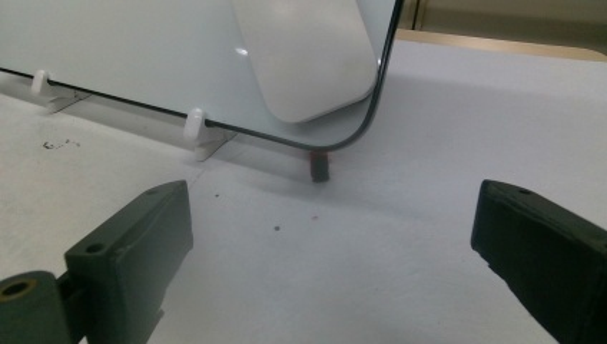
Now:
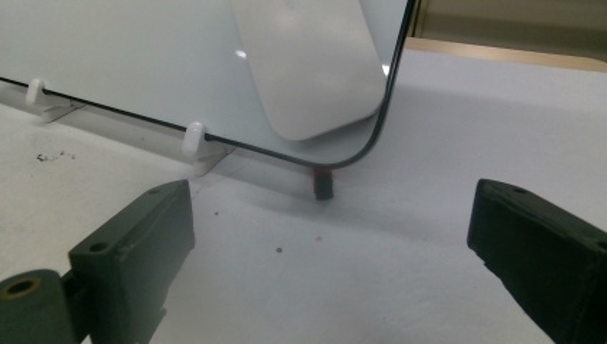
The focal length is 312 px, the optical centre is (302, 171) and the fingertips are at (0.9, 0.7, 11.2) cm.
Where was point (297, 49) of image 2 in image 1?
[292, 36]
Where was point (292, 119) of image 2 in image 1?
[289, 102]
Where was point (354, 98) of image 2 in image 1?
[347, 81]
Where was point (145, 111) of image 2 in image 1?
[147, 99]
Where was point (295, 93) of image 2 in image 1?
[291, 78]
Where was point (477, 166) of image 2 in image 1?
[471, 151]
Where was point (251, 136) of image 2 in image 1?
[249, 121]
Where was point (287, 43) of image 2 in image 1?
[283, 31]
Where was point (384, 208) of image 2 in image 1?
[378, 189]
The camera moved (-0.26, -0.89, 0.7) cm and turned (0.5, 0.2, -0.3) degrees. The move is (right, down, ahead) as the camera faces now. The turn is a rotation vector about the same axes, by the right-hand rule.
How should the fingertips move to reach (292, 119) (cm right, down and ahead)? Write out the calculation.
Same point in image 1: (289, 102)
Lens distortion: small
With the camera's turn undone = (289, 102) rotated by (-0.5, -0.2, 0.3) degrees = (288, 105)
Disparity in y = 105 - 119 = -14 px
Pixels from centre = 105 - 171 = -66 px
Depth = (focal length * move down - pixels from centre * move ahead) / disparity = (312 * (-0.89) - (-66) * 0.7) / (-14) = (-277.68 - (-46.2)) / (-14) = -231.48 / (-14) = 16.5 cm
Right of the camera = (x - centre x) * depth / focal length = (292 - 302) * 16.5 / 312 = -0.5 cm
Down from the camera = (y - centre y) * depth / focal length = (119 - 171) * 16.5 / 312 = -2.8 cm
Offset = (right, down, depth) - fingertips = (-0.5, -2.8, 16.5) - (0.9, 0.7, 11.2) = (-1.4, -3.5, 5.3) cm
Between the fingers? no
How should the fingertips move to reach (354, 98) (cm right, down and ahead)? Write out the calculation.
Same point in image 1: (347, 81)
Lens distortion: small
With the camera's turn undone = (347, 81) rotated by (-0.5, -0.2, 0.3) degrees = (346, 84)
Disparity in y = 84 - 98 = -14 px
Pixels from centre = 84 - 171 = -87 px
Depth = (focal length * move down - pixels from centre * move ahead) / disparity = (312 * (-0.89) - (-87) * 0.7) / (-14) = (-277.68 - (-60.9)) / (-14) = -216.78 / (-14) = 15.5 cm
Right of the camera = (x - centre x) * depth / focal length = (354 - 302) * 15.5 / 312 = 2.6 cm
Down from the camera = (y - centre y) * depth / focal length = (98 - 171) * 15.5 / 312 = -3.6 cm
Offset = (right, down, depth) - fingertips = (2.6, -3.6, 15.5) - (0.9, 0.7, 11.2) = (1.7, -4.3, 4.3) cm
Between the fingers? no
